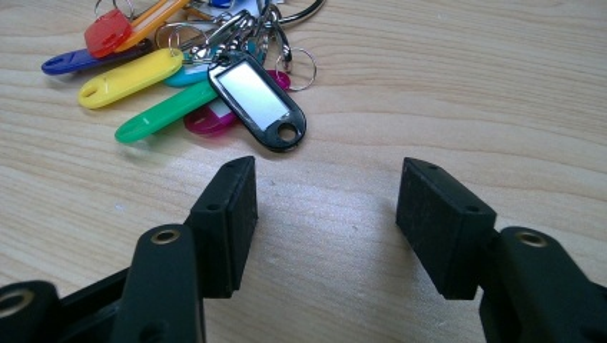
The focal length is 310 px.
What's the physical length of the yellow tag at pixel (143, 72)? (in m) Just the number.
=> 0.05
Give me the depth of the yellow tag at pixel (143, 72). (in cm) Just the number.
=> 13
